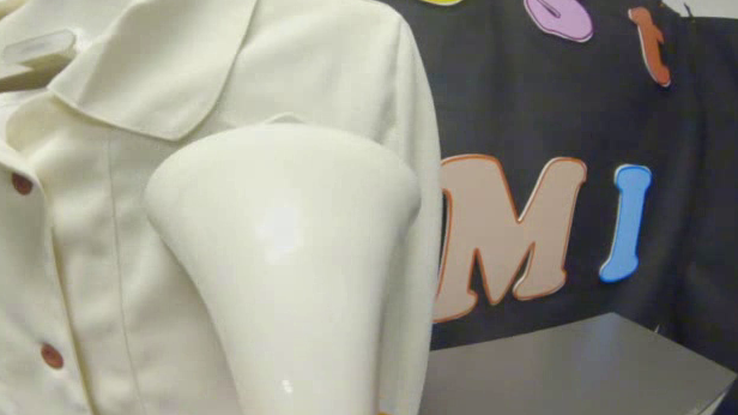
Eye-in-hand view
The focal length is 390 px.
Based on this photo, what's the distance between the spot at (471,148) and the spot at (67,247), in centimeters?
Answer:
56.7 cm
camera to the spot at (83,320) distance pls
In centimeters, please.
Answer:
13.9 cm
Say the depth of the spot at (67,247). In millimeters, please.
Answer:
137 mm
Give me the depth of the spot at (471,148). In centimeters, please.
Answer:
60.3 cm
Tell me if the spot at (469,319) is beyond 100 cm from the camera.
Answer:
no
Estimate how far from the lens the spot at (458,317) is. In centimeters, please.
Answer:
65.1 cm
